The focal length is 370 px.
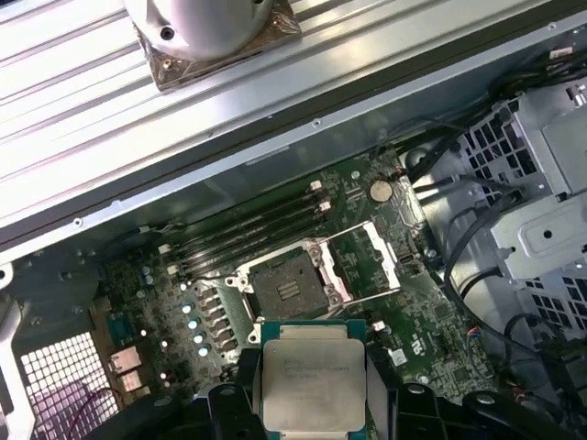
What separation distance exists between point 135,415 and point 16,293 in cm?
15.9

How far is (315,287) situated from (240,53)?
24.5cm

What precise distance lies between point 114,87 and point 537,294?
18.14 inches

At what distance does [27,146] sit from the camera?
14.77 inches

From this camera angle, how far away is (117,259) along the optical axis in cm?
33.9

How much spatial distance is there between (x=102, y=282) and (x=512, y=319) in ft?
1.212

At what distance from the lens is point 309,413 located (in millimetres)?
150

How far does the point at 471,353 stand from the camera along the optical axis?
32.6 centimetres

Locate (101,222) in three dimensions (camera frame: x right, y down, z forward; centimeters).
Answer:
(-10.1, -0.1, 19.3)

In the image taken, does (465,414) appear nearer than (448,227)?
Yes

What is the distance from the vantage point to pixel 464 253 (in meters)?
0.347

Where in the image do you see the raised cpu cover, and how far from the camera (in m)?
[367,261], 0.334 m

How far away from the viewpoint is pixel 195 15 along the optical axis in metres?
0.317

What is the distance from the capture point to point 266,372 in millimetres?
152

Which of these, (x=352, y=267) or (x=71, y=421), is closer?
(x=71, y=421)

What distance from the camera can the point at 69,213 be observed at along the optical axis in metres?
0.192

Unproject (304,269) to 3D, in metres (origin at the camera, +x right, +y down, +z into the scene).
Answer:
(0.012, 0.041, 0.330)

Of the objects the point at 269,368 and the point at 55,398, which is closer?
the point at 269,368
